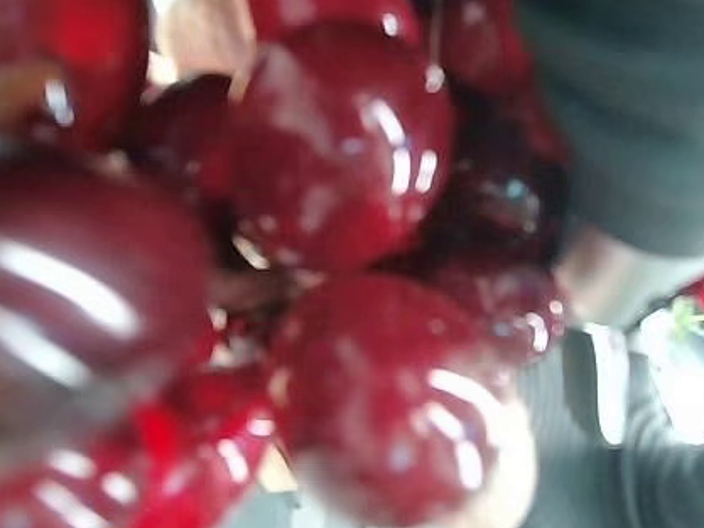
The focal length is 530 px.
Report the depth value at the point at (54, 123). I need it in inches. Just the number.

3.0

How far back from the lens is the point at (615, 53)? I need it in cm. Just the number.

6.2

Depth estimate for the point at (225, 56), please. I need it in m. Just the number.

0.102

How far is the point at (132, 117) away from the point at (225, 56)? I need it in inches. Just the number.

1.0

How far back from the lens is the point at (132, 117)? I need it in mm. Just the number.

87

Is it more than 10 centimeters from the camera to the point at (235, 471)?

Nope

